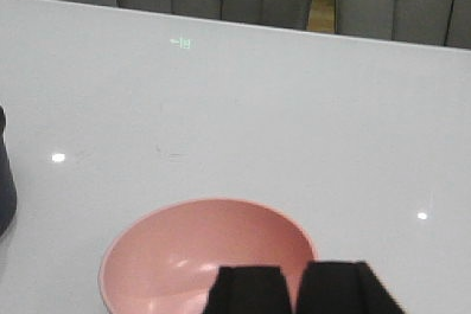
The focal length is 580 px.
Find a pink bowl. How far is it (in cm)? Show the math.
Pixel: (158, 271)
Opposite edges: (110, 311), (293, 223)
Size in the image = √((293 − 110)² + (311 − 223)²) = 203 px
Real size ≈ 13.2 cm
Depth = focal length × real size / size in the image = 580 × 13.2 / 203 = 37.7 cm
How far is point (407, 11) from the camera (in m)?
1.200
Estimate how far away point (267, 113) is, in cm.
65.8
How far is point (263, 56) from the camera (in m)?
0.793
